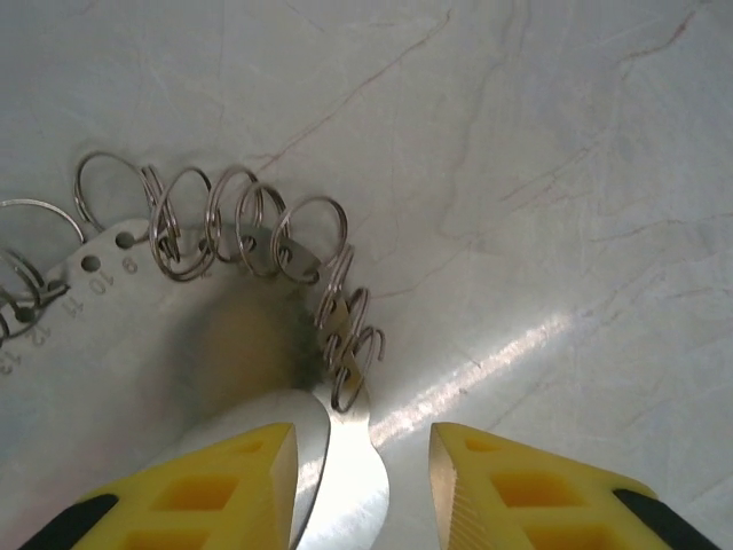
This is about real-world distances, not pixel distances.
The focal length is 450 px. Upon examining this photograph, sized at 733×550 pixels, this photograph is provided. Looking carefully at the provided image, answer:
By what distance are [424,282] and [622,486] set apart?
7.1 cm

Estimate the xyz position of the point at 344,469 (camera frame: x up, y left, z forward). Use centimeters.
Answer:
(-5.5, 0.4, 12.7)

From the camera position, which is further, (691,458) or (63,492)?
(691,458)

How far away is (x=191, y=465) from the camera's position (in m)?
0.07

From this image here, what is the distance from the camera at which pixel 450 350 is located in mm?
130

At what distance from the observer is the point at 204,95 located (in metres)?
0.11

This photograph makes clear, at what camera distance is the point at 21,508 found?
113 millimetres

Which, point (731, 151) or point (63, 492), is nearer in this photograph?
point (63, 492)

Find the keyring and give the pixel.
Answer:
(154, 238)

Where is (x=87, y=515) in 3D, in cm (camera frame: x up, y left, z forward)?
(-3.2, 3.6, 5.9)

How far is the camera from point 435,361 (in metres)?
0.13

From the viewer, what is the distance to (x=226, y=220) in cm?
11.5

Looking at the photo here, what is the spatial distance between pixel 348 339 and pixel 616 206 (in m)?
0.09

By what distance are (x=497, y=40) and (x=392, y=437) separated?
4.53 inches

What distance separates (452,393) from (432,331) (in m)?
0.02

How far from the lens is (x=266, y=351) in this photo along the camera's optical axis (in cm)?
12.0

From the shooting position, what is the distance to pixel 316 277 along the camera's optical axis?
0.12 meters
